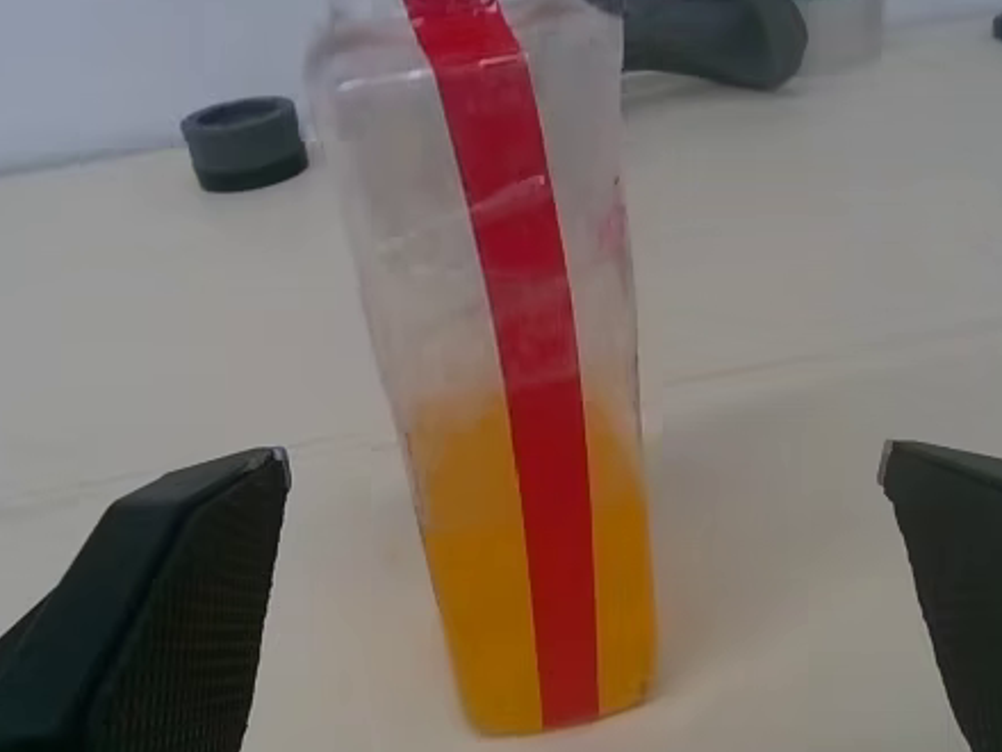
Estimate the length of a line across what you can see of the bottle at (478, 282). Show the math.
Physical size ~ 4.1 cm
Edges: (363, 297), (629, 264)
Apparent size = sqrt((629 - 363)**2 + (297 - 264)**2) = 268 px
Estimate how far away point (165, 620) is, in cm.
6.8
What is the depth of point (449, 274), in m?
0.132
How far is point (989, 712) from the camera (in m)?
0.082
